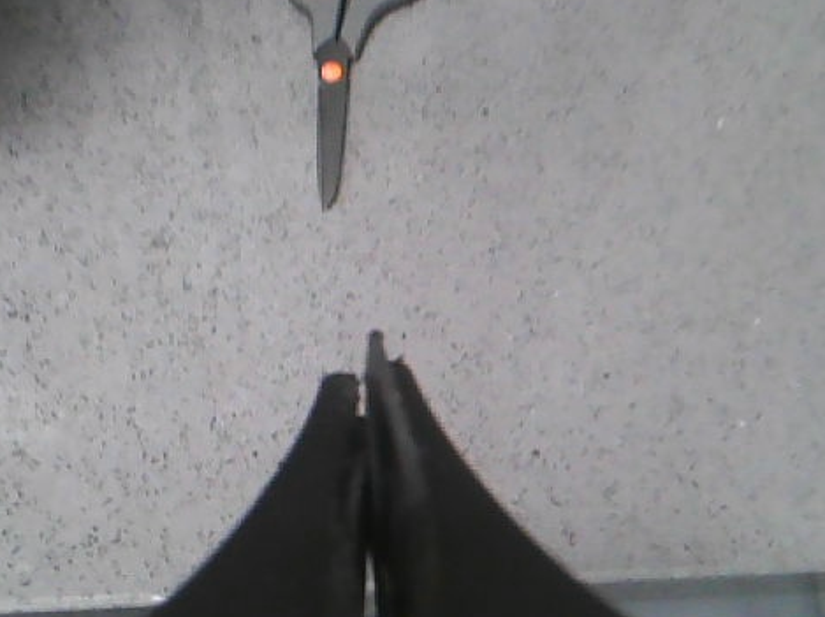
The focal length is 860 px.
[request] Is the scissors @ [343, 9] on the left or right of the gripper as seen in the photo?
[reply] left
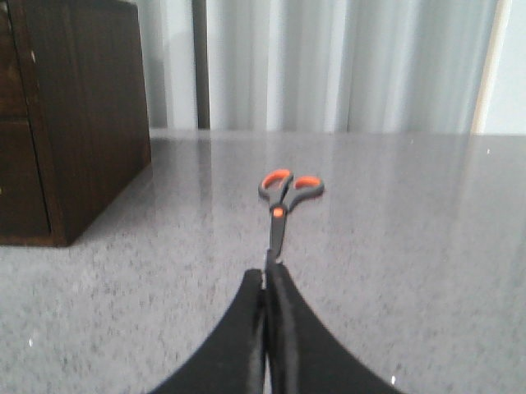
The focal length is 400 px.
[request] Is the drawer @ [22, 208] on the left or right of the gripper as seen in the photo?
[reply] left
